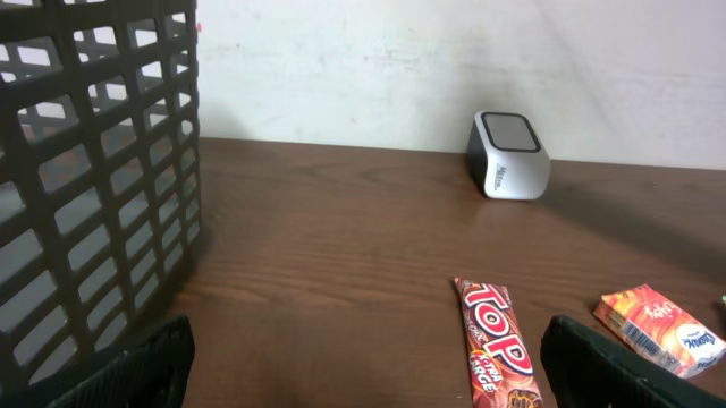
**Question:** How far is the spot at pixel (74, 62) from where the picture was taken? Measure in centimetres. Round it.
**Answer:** I'd estimate 15cm.

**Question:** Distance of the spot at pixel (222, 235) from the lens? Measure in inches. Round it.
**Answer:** About 15in from the camera.

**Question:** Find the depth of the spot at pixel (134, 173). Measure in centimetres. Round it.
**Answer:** Approximately 21cm.

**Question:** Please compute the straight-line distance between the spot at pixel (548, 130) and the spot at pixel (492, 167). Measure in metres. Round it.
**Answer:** 0.21m or so.

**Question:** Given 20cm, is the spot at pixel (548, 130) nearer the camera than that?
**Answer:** No.

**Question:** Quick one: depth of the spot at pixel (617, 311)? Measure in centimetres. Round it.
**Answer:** Roughly 31cm.

